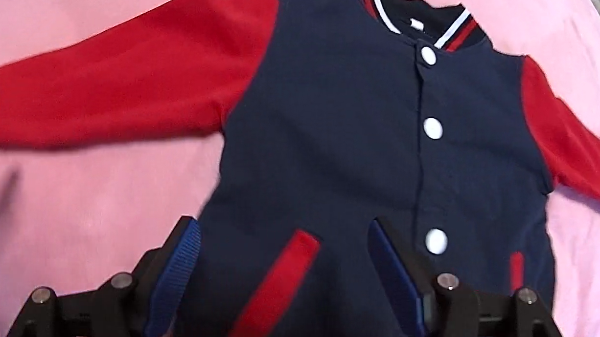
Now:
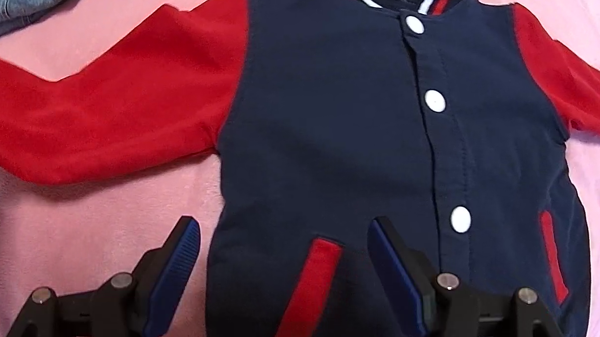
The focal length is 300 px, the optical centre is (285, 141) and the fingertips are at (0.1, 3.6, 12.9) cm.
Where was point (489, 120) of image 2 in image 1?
[479, 156]
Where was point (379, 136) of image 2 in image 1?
[374, 148]
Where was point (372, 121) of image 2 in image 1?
[371, 134]
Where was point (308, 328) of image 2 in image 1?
[275, 313]
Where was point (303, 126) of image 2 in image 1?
[307, 124]
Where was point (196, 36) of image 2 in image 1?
[224, 22]
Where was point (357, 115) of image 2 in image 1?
[358, 125]
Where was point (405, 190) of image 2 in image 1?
[389, 203]
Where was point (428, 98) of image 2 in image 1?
[427, 124]
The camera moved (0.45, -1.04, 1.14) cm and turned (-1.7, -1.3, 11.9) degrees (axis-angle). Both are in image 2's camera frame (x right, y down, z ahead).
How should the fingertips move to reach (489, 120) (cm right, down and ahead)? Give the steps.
In image 1: (479, 156)
Lens distortion: noticeable, but triangulation still works here
Without the rotation = (479, 156) rotated by (1.7, 1.3, -11.9) degrees = (487, 106)
Shift in y = 106 - 120 = -14 px
Pixels from centre = 106 - 141 = -35 px
Depth = (focal length · move down - pixels from centre · move ahead) / shift = (300 · (-1.04) - (-35) · 1.14) / (-14) = (-312 - (-39.9)) / (-14) = -272.1 / (-14) = 19.4 cm
Right of the camera ≈ 15.9 cm
Down from the camera ≈ -1.6 cm
From the fingertips = (right, down, depth) - fingertips = (15.9, -1.6, 19.4) - (0.1, 3.6, 12.9) = (15.8, -5.2, 6.5) cm
Between the fingers? no
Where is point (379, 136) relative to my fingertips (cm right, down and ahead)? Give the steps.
In image 1: (374, 148)
Lens distortion: small
Without the rotation = (374, 148) rotated by (1.7, 1.3, -11.9) degrees = (380, 120)
Shift in y = 120 - 136 = -16 px
Pixels from centre = 120 - 141 = -21 px
Depth = (focal length · move down - pixels from centre · move ahead) / shift = (300 · (-1.04) - (-21) · 1.14) / (-16) = (-312 - (-23.94)) / (-16) = -288.06 / (-16) = 18.0 cm
Right of the camera ≈ 5.8 cm
Down from the camera ≈ -0.3 cm
From the fingertips = (right, down, depth) - fingertips = (5.8, -0.3, 18.0) - (0.1, 3.6, 12.9) = (5.7, -3.9, 5.1) cm
Between the fingers? no
